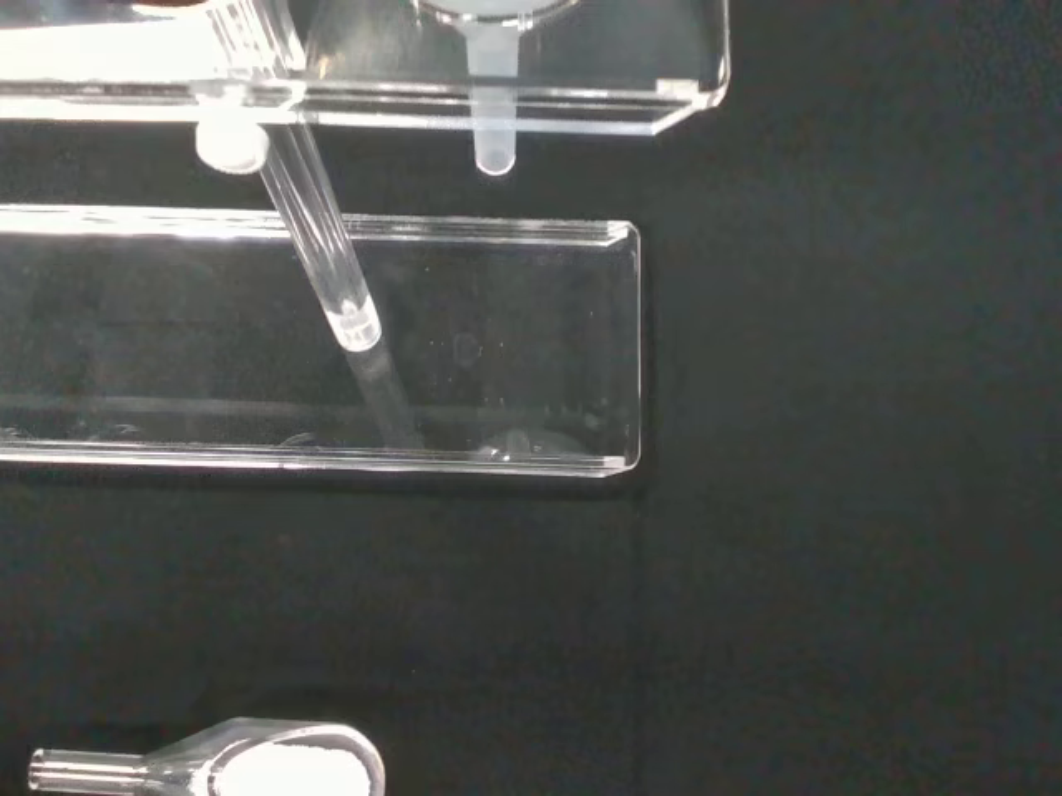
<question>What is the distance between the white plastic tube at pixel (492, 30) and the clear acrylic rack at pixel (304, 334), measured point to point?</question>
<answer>about 7.9 inches</answer>
